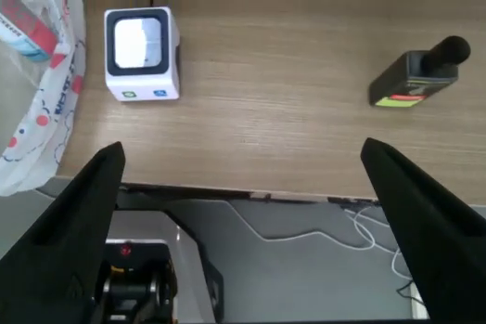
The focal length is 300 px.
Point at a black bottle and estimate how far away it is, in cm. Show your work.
Position in the image: (421, 72)
Edge pixels: (369, 101), (469, 45)
Span in the image = √((469 − 369)² + (101 − 45)²) = 115 px
Real span ≈ 13.3 cm
Distance from the camera = focal length × real span / span in the image = 300 × 13.3 / 115 = 34.7 cm
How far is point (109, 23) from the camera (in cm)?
40.6
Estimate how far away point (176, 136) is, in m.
0.446
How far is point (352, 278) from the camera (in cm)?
111.8
